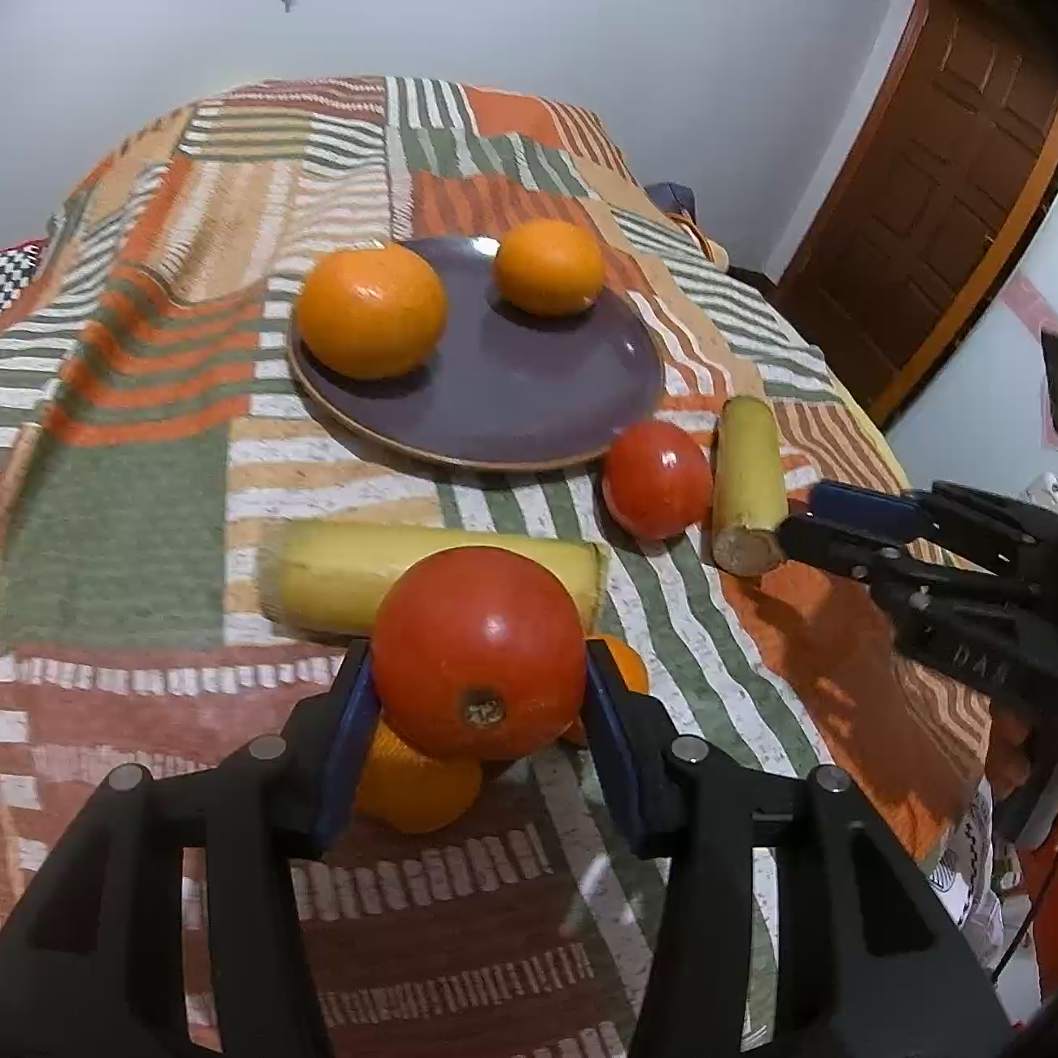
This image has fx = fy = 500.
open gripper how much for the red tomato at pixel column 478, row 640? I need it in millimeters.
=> 45 millimeters
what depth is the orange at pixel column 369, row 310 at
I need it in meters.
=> 0.185 meters
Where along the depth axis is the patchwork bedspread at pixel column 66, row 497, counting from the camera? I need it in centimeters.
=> 15.8 centimeters
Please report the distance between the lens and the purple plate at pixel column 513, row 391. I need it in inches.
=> 9.2 inches
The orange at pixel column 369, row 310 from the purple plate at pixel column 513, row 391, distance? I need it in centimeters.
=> 8.1 centimeters
